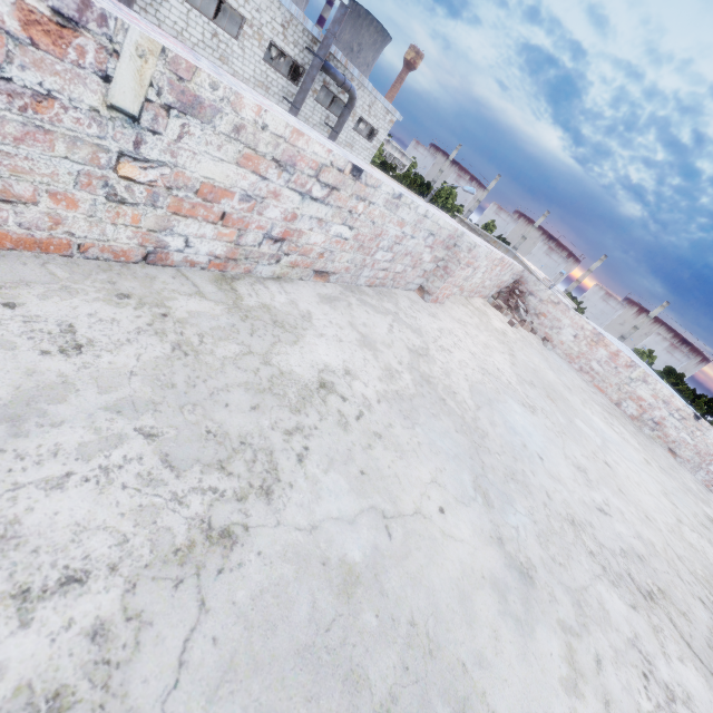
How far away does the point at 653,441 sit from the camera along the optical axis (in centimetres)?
647

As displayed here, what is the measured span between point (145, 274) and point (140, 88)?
69 centimetres

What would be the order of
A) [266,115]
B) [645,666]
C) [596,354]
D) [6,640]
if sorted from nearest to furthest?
1. [6,640]
2. [266,115]
3. [645,666]
4. [596,354]

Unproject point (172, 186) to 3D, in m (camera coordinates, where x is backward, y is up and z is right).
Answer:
(-1.40, 0.67, -0.72)

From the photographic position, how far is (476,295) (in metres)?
6.20

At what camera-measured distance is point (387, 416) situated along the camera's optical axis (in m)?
1.87

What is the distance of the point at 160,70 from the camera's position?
1111mm

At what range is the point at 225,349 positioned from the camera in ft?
4.92

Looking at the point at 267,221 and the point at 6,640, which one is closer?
the point at 6,640

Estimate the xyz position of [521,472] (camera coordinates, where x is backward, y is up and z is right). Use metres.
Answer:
(-2.33, -0.76, 1.08)

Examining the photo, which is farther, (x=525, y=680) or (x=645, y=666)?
(x=645, y=666)

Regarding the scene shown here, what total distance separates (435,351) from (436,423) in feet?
3.34

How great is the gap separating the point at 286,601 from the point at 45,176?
4.79 ft

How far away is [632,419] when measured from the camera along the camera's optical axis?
676cm

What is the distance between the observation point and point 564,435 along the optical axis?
3498 millimetres

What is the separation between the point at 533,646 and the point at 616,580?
113cm

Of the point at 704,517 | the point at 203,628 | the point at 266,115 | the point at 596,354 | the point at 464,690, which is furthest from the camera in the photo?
the point at 596,354

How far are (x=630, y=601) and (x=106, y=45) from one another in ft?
10.8

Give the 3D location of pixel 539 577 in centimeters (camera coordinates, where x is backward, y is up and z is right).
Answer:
(-165, -102, 85)

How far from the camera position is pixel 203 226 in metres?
1.63

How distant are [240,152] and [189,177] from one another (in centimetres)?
23

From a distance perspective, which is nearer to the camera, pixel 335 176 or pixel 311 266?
pixel 335 176

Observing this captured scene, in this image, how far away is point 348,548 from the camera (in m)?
1.16
